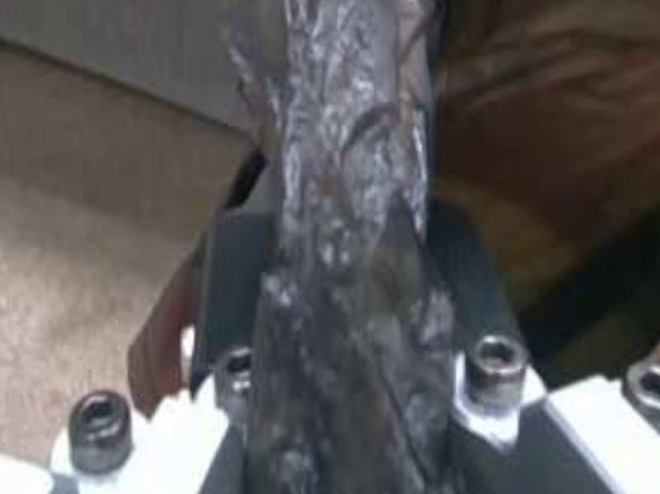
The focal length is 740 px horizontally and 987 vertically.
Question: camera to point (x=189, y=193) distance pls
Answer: 0.671 m

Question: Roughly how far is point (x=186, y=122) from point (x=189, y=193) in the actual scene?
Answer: 0.067 m

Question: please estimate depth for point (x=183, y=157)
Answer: 0.698 m

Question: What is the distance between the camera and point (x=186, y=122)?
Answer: 0.709 m

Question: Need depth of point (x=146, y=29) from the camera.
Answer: 0.643 m

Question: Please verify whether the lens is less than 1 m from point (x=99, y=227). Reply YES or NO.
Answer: YES

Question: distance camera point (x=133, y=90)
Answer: 0.704 m

